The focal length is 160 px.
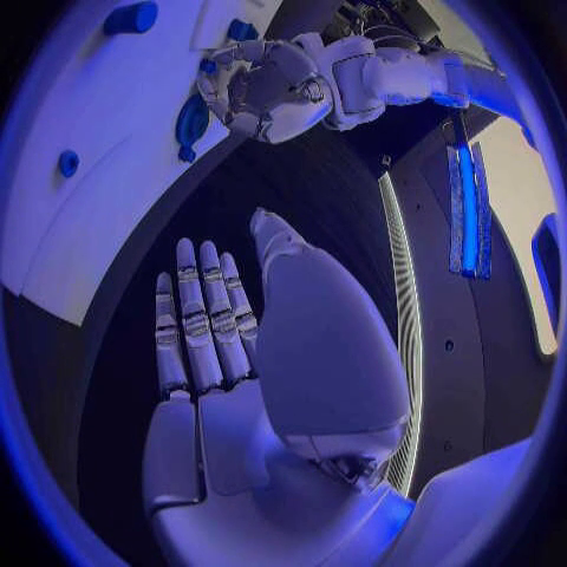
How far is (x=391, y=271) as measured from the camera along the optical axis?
1.786 meters

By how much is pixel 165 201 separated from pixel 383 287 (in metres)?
1.842

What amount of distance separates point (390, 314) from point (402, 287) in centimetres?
47.8

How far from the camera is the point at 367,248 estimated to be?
148.4 cm

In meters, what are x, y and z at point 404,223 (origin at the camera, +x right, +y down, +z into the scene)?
(1.868, -0.708, 1.878)

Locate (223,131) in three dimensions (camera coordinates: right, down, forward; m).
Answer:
(-0.113, -0.248, 0.259)

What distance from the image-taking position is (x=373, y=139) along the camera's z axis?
7.008ft

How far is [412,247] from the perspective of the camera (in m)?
1.666

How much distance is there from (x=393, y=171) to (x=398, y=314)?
2.223m

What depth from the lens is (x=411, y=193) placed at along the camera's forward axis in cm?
183.2

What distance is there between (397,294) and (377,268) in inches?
21.64

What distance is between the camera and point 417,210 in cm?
169.1

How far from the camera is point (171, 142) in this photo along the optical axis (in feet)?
0.476

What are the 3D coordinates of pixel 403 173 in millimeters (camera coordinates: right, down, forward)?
(2195, -1559, 2049)

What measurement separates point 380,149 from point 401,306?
233.5 centimetres

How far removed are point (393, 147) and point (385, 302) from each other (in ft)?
8.060

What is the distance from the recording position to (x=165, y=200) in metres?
0.222

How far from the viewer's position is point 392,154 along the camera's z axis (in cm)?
216.5
